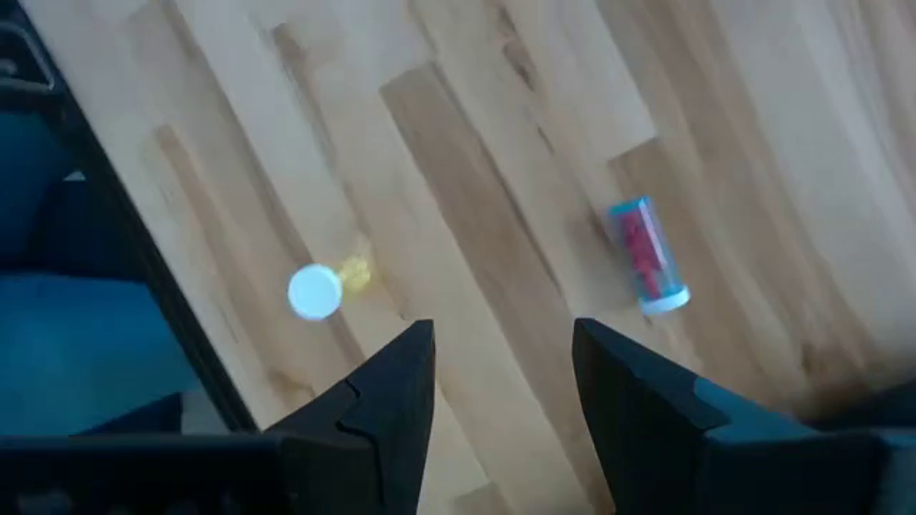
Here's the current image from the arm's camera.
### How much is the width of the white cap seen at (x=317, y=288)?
about 25 mm

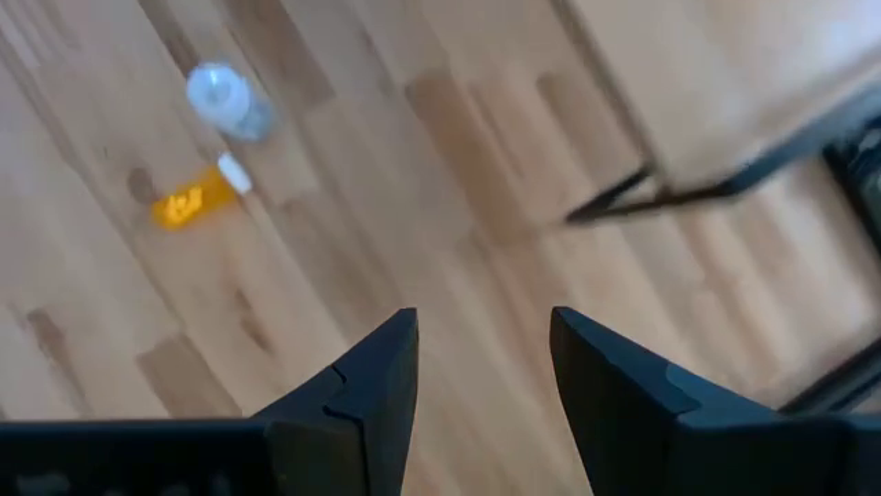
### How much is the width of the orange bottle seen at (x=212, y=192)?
about 24 mm

